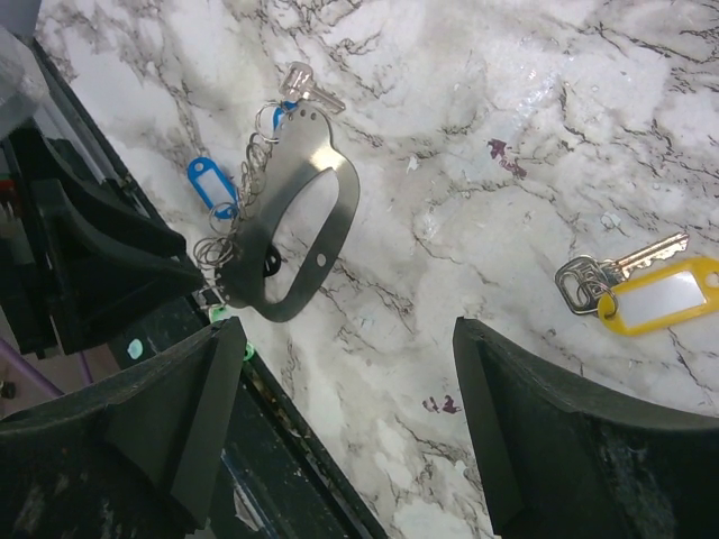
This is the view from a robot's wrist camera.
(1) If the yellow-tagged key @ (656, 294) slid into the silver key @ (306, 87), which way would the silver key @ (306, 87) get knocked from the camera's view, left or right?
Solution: left
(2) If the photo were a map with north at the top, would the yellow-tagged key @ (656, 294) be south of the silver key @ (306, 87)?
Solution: yes
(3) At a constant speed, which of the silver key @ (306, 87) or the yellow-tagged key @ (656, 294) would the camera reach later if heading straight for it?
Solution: the silver key
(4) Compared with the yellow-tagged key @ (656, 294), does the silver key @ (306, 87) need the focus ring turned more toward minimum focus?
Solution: no
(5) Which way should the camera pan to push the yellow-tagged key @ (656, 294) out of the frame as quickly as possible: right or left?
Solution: left
